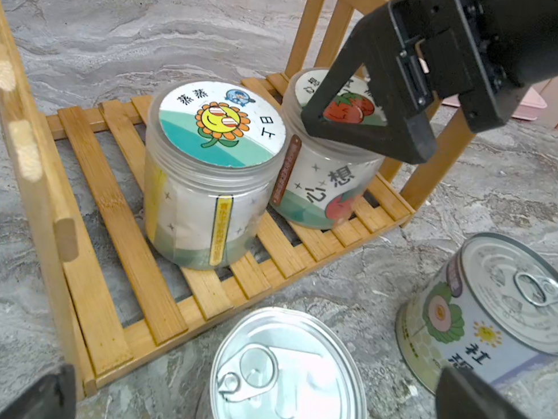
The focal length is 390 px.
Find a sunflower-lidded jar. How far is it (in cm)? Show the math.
Location: (217, 134)
Endpoints: (145, 168), (273, 182)
Size in pixels = sqrt((273 - 145)^2 + (182 - 168)^2) = 129 px
Actual size ≈ 7.1 cm
Depth = focal length * actual size / size in pixels = 390 * 7.1 / 129 = 21.5 cm
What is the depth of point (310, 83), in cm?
26.8
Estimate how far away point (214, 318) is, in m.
0.233
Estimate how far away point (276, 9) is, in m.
0.607
